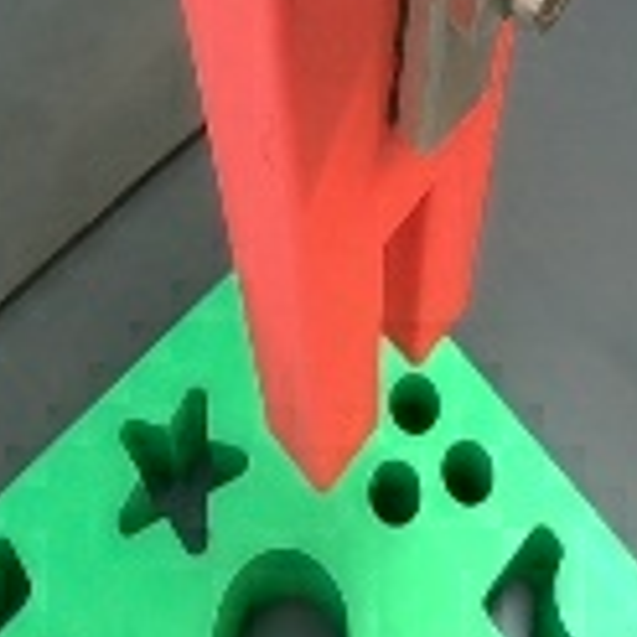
Pixel (473, 194) or pixel (406, 59): which one is farther away from the camera? Answer in a sentence.
=> From the camera's viewpoint, the farther of pixel (473, 194) and pixel (406, 59) is pixel (473, 194).
What's the depth to pixel (349, 261)? A rough figure will do. Answer in a sentence.
=> Relative to the camera, pixel (349, 261) sits at a depth of 0.16 m.
Estimate depth: pixel (7, 240). A rough figure will do. Answer in a sentence.
=> Judging by eye, pixel (7, 240) is 0.42 m from the camera.
I want to know how far pixel (220, 427) is from the camera. A rough figure will do. Answer in a sentence.
=> The distance between the lens and pixel (220, 427) is 0.35 m.
Report the point-to-point distance between pixel (468, 173) and pixel (256, 54). A rough figure will do. Answer in a sentence.
=> The 3D distance between pixel (468, 173) and pixel (256, 54) comes to 0.09 m.
Next: depth of pixel (468, 173) minus depth of pixel (256, 54). A rough figure will do. Answer in a sentence.
=> Subtracting the depth of pixel (256, 54) from that of pixel (468, 173) gives 0.08 m.
Please determine how far apart pixel (473, 194) and pixel (220, 427) are. A rough figure will do. Answer in a sentence.
=> The segment joining pixel (473, 194) and pixel (220, 427) has a length of 0.18 m.
